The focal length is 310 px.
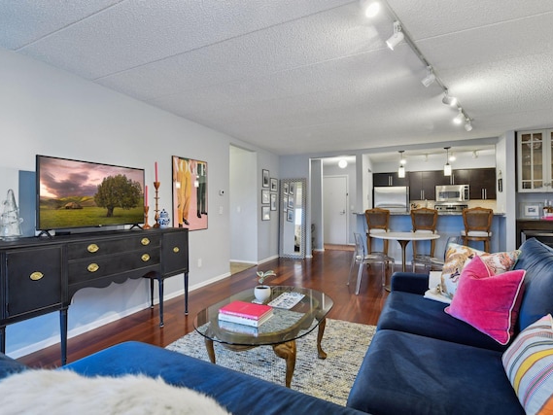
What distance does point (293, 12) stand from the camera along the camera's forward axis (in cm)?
190

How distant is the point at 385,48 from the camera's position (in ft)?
7.73

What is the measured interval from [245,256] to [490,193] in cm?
585

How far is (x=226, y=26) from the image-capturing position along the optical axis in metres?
2.04

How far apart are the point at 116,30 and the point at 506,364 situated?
2853mm

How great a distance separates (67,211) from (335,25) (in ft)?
8.11

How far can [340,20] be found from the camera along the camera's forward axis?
2.01m

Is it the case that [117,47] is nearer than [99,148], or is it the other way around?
[117,47]

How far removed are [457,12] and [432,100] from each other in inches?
67.9

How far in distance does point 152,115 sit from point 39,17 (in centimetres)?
165

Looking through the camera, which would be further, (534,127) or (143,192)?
(534,127)

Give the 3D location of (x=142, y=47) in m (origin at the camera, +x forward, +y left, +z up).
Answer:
(2.28, 1.01, 1.21)

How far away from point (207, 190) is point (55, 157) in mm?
2213

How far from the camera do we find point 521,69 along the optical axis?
9.07 ft

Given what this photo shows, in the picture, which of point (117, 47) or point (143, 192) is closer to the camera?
point (117, 47)

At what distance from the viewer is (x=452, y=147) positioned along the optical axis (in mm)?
5748

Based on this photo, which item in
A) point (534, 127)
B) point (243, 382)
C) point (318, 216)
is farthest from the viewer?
point (318, 216)

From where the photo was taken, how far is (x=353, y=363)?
7.14 feet

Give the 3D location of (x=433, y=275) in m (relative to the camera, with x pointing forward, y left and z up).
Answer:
(2.38, -1.21, -0.52)

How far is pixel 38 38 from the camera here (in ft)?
7.04

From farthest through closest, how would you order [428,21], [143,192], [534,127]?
[534,127], [143,192], [428,21]

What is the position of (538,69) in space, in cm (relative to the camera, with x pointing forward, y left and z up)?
(277, -233, 122)

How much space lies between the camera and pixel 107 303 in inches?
118
